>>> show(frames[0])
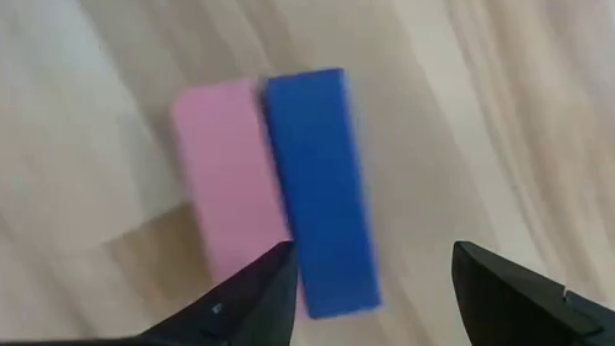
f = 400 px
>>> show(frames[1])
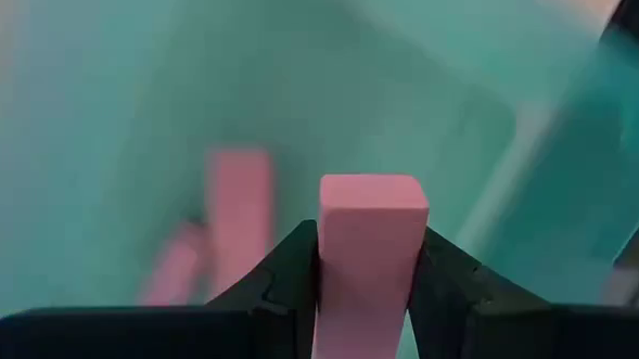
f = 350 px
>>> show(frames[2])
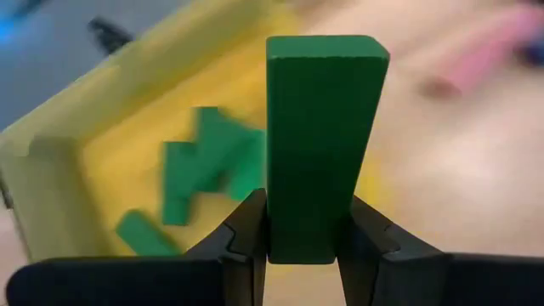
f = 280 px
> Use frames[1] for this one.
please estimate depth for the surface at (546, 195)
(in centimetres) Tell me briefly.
Looks like 19.2 cm.
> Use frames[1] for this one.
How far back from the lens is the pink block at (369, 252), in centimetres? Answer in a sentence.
The camera is 8.1 cm from the pink block at (369, 252).
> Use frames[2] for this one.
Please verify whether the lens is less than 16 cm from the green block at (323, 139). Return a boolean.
True
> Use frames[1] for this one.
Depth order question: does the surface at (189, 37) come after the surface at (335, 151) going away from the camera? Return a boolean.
False
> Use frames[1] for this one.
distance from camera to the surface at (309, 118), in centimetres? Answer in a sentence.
It's 15.8 cm away.
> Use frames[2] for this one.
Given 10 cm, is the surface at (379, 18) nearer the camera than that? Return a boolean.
False
